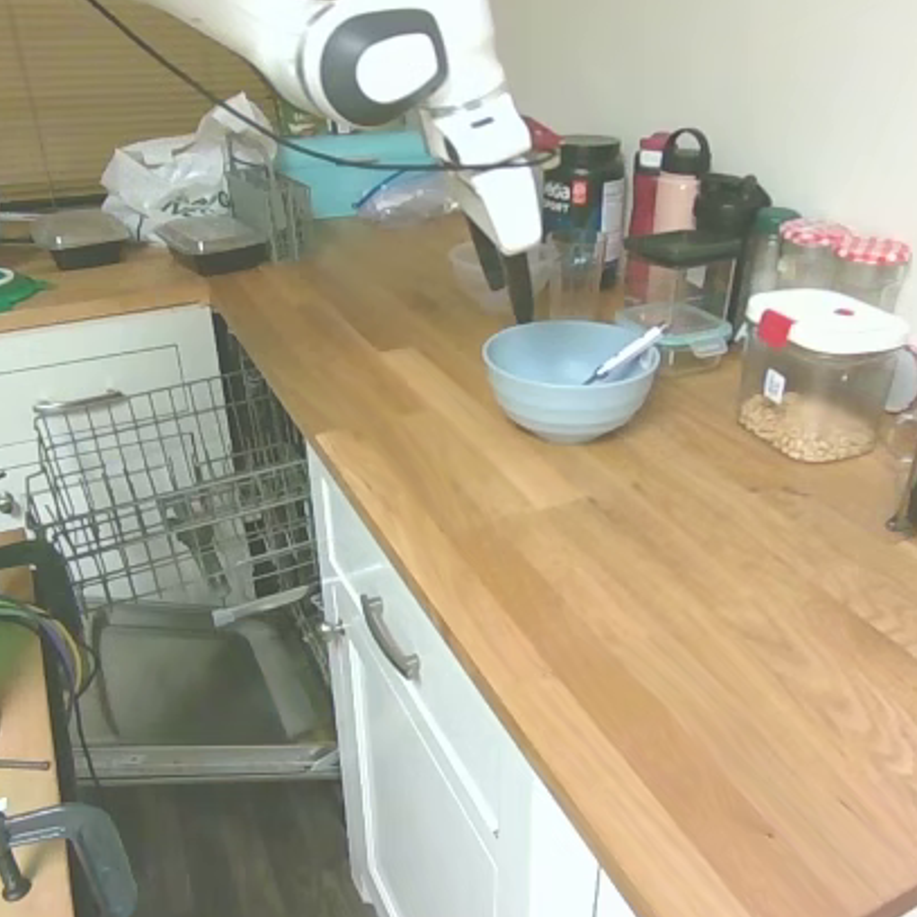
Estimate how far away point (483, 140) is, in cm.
73.7
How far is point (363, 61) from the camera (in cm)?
68.0
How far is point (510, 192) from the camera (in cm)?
75.3
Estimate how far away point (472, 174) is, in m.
0.752
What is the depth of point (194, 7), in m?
0.707
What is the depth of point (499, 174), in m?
0.748
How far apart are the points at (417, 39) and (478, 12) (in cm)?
7.0
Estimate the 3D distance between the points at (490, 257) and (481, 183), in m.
0.184
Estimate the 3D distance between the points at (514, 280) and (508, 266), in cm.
1.8
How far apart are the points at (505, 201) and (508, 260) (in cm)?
8.0
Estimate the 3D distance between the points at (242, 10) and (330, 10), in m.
0.094
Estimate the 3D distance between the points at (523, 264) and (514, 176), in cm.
10.4
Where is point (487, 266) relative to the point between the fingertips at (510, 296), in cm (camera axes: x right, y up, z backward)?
-2.3, 3.5, -1.8
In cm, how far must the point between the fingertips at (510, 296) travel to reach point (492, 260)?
4.8
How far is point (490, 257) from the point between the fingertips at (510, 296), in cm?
5.0
